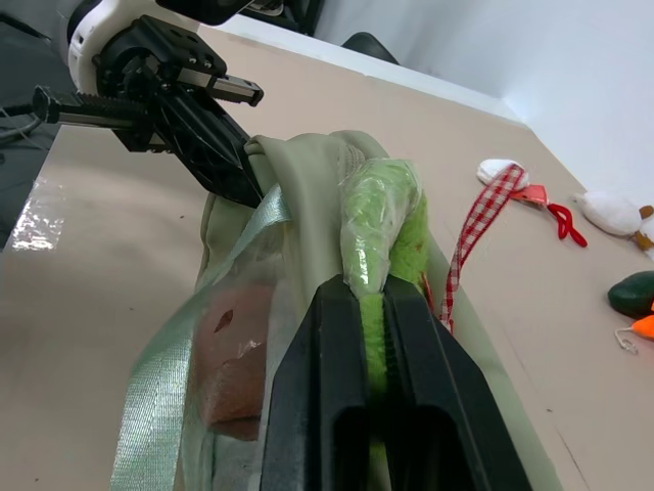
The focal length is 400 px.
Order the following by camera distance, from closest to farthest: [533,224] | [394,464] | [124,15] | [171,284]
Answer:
[394,464]
[124,15]
[171,284]
[533,224]

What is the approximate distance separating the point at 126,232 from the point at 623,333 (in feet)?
1.60

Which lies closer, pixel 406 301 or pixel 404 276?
pixel 406 301

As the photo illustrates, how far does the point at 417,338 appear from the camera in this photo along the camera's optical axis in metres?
0.07

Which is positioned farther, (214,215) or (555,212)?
(555,212)

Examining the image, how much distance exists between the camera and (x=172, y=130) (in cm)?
17.7

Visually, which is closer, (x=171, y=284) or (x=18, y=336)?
(x=18, y=336)

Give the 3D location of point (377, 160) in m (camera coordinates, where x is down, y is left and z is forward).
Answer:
(-0.023, -0.014, 0.108)

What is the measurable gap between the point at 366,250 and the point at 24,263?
9.94 inches

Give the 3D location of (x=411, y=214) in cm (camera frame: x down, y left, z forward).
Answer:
(-0.8, -2.2, 10.5)

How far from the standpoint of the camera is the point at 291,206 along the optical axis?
12.4 cm

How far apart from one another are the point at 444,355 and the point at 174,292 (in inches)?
9.41

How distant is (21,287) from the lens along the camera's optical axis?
23.6 centimetres

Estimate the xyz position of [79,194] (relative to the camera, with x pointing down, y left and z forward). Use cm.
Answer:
(-3.9, 18.2, 29.8)

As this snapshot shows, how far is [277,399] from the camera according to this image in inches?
2.41

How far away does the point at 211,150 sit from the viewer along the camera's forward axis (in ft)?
0.56

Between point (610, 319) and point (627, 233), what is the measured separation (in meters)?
0.23

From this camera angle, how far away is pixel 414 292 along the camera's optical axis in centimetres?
7.9

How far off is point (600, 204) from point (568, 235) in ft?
0.32

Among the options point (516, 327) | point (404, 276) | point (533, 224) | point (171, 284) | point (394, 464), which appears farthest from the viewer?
point (533, 224)

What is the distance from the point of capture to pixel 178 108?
0.17 metres

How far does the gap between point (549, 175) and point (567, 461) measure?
51.7 cm

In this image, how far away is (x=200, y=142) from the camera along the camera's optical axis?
0.562 ft
